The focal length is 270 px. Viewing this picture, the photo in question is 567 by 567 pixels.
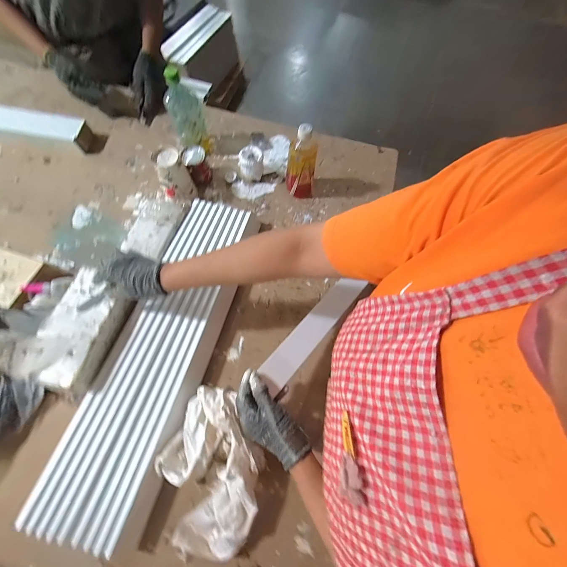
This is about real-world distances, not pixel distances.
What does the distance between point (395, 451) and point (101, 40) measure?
3.984ft

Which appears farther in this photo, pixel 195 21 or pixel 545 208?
pixel 195 21

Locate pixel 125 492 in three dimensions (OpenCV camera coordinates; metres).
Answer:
(-0.252, 0.334, 0.424)

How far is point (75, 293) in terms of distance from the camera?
513 mm

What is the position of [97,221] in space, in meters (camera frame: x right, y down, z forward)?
(-0.490, -0.164, 0.700)

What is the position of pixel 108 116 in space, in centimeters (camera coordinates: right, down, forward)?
(-54.7, -52.3, 83.0)

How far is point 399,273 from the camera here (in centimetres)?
25.9

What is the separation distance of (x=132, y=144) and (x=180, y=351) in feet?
2.15

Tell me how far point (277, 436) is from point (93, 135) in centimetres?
93.7

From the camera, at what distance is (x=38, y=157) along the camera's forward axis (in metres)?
0.77

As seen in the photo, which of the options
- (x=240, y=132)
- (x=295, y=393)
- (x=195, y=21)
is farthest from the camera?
(x=195, y=21)

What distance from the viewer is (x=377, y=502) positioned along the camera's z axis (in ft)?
0.64

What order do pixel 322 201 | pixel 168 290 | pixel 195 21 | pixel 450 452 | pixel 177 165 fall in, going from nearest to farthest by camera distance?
pixel 450 452, pixel 168 290, pixel 177 165, pixel 322 201, pixel 195 21

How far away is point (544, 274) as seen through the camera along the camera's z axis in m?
0.15

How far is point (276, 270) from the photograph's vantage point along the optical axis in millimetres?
390

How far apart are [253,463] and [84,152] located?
0.90 meters

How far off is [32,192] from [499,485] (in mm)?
1029

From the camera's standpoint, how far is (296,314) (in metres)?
0.60

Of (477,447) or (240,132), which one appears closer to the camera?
(477,447)

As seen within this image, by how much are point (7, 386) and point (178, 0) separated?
2750 mm

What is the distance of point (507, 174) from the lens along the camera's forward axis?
17.8 cm

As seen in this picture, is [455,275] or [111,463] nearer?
[455,275]

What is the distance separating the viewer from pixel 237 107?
92.76 inches
